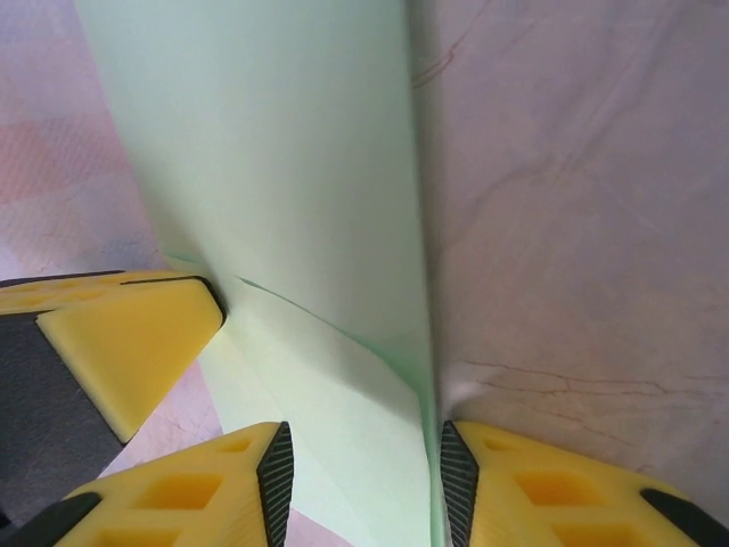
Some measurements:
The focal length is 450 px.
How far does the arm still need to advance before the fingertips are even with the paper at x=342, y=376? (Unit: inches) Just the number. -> 0.7
